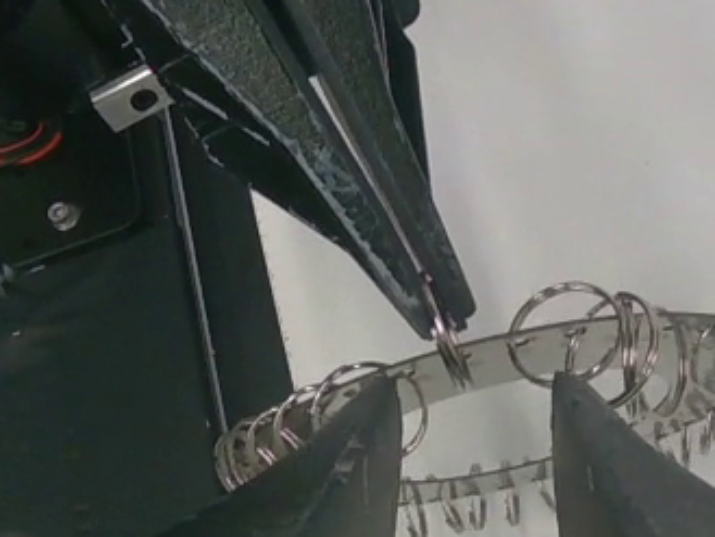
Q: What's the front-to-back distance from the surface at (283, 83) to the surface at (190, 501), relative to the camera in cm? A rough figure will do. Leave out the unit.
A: 20
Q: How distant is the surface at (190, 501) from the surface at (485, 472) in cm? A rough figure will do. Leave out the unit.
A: 12
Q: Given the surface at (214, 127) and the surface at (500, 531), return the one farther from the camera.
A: surface at (500, 531)
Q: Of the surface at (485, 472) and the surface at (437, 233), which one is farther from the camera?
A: surface at (485, 472)
